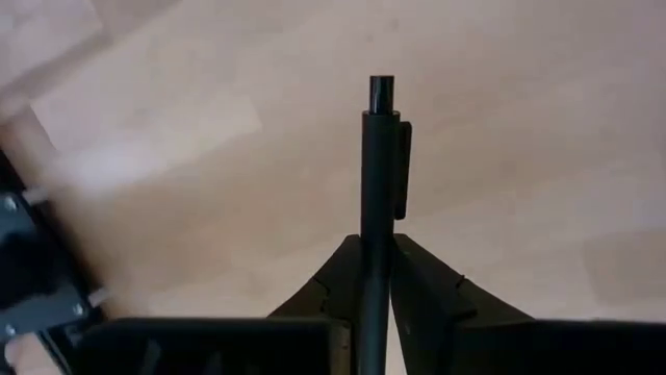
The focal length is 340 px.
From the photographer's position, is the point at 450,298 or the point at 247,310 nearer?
the point at 450,298

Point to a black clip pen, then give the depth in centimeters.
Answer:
(379, 166), 8.9 centimeters

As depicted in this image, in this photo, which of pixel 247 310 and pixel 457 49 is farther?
pixel 247 310

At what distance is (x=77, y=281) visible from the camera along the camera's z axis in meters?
0.31

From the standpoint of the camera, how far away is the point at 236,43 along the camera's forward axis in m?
0.22

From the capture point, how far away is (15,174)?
30.0 cm

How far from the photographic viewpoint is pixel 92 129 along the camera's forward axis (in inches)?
10.53

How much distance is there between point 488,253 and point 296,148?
0.15 m

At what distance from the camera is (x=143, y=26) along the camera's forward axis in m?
0.23

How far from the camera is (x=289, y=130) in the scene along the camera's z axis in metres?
0.23

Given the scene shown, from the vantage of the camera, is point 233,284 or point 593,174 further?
point 233,284

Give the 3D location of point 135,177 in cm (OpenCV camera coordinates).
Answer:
(-16.2, -1.1, 27.1)

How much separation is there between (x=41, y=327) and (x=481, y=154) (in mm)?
419

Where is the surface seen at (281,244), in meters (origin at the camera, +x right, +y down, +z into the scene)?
(-0.042, 0.040, 0.257)

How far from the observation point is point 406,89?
204mm

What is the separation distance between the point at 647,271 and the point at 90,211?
1.368 ft

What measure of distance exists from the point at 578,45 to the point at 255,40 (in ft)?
0.61

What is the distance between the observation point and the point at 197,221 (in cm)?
26.9
